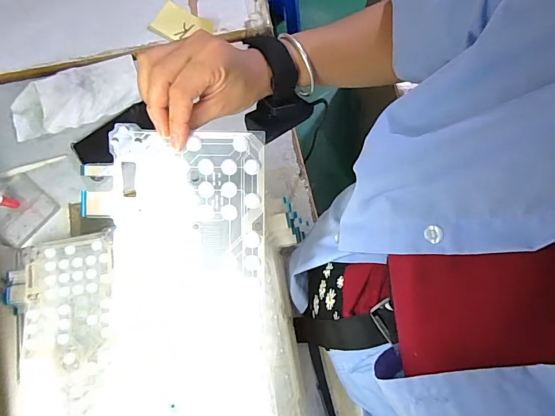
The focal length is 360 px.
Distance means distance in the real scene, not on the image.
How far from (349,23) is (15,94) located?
1.886 ft

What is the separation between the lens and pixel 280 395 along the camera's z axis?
40.9 centimetres

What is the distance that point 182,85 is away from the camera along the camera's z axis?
269 millimetres

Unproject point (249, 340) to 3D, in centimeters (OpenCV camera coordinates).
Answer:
(-3.2, 15.1, 41.1)

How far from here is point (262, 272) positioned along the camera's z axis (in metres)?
0.45

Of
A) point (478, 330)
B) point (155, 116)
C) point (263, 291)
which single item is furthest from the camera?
point (263, 291)

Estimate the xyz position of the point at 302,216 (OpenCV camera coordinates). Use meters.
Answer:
(0.038, 0.012, 0.550)

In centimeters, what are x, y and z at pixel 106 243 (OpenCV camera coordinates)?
(-23.7, 5.0, 50.3)

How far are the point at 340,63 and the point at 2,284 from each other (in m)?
0.54

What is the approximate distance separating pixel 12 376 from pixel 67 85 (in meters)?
0.45

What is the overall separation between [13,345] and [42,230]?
0.16 meters

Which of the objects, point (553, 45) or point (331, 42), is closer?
point (553, 45)

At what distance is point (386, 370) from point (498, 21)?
0.766 feet

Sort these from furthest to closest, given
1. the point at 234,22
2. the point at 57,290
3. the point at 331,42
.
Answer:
1. the point at 234,22
2. the point at 57,290
3. the point at 331,42

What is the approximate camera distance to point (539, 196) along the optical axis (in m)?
0.18

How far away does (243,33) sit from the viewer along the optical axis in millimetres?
644

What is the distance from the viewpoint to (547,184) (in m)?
0.18

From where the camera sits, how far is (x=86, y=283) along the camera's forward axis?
49.9 centimetres

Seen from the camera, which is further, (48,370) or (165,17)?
(165,17)

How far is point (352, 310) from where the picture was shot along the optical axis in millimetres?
351

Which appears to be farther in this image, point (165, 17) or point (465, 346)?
point (165, 17)

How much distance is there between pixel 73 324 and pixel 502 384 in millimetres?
494

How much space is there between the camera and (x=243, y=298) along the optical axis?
0.44 meters
